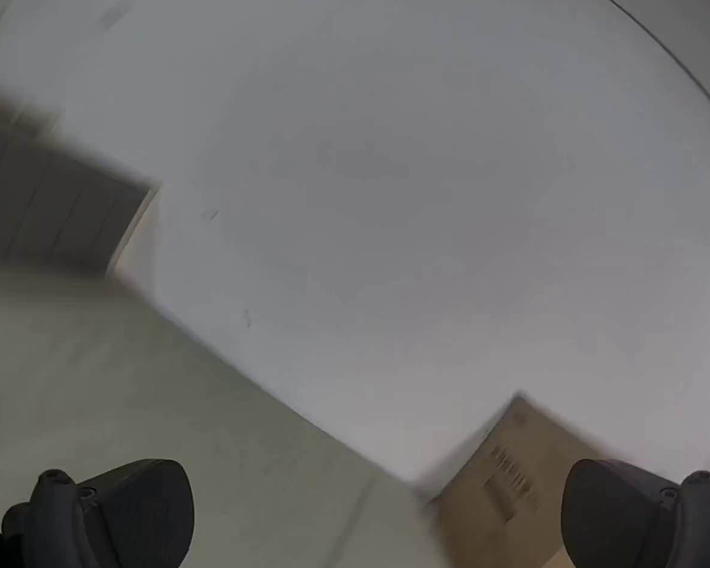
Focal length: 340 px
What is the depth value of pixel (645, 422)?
107.1 cm.
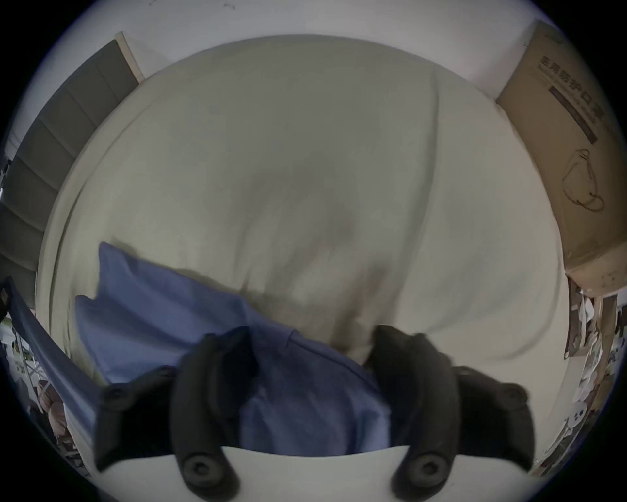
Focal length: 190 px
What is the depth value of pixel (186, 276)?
11.0 cm.
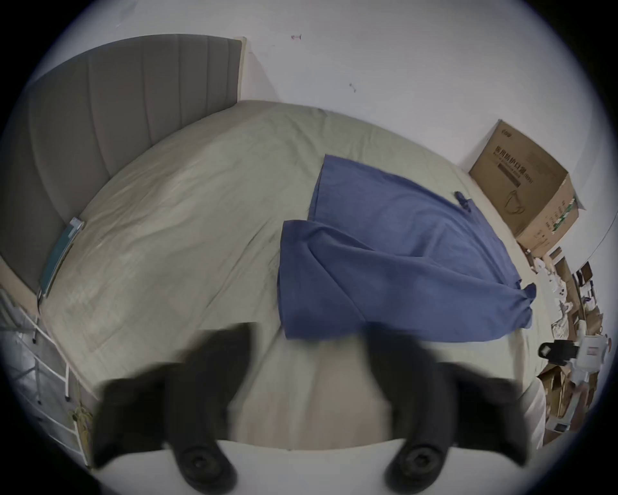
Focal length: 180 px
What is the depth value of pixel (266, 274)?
19.0 cm.
